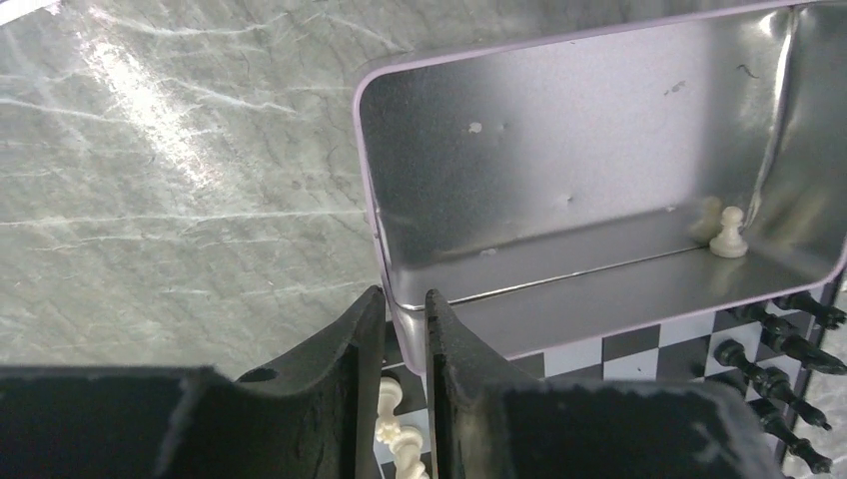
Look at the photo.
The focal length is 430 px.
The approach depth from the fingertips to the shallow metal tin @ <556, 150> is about 7.0 cm.
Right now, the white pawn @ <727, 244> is 17.0 cm from the gripper tips.
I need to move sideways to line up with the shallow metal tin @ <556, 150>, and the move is 6.4 cm to the right.
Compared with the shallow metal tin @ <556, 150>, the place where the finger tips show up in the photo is lower.
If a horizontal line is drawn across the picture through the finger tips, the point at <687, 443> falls below it.
